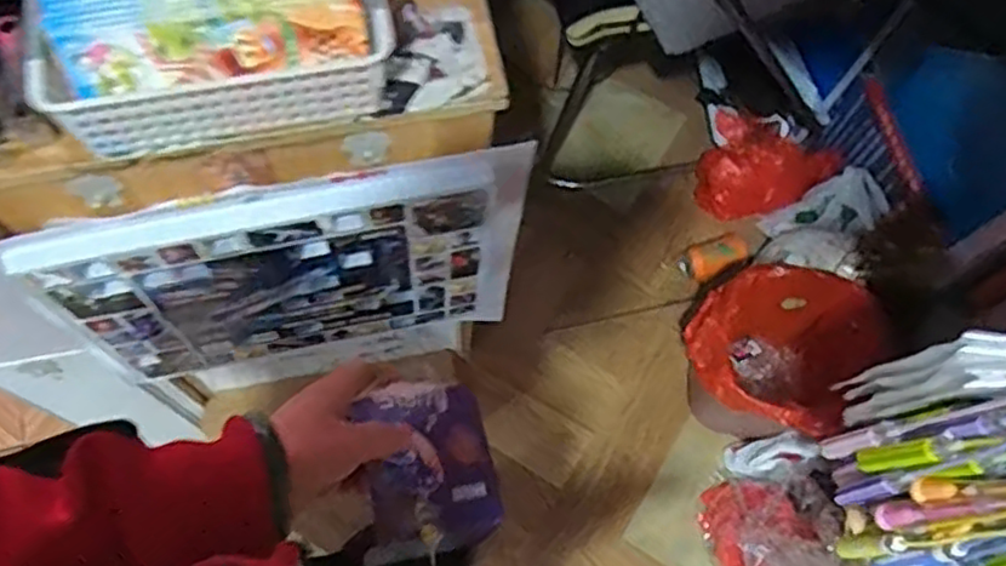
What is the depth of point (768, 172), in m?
1.384
